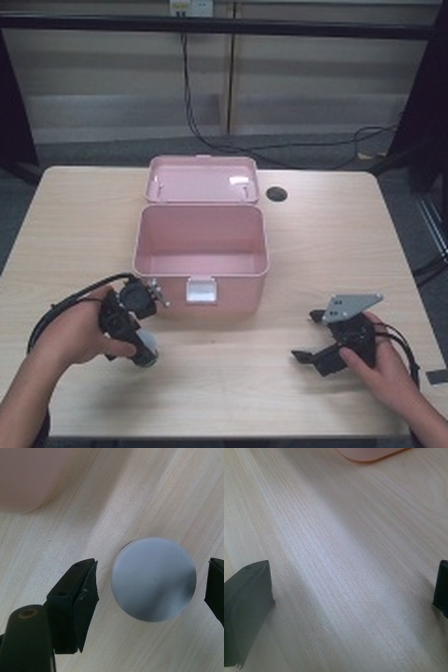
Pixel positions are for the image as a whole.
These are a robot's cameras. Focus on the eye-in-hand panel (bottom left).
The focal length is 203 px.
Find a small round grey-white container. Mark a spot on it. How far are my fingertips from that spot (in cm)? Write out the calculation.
Where the fingertips would meet: pixel (150, 573), depth ≈ 11.4 cm
Small round grey-white container: pixel (152, 579), depth ≈ 9.1 cm
Ahead = object depth - fingertip depth = 9.1 - 11.4 = -2.3 cm
Right of the fingertips ≈ -0.1 cm
Down from the fingertips ≈ 0.1 cm
Distance = √(ahead² + right² + down²) = √((-2.3)² + (-0.1)² + 0.1²) = 2.3 cm
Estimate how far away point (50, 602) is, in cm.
6.8
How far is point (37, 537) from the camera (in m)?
0.142
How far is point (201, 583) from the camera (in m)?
0.154
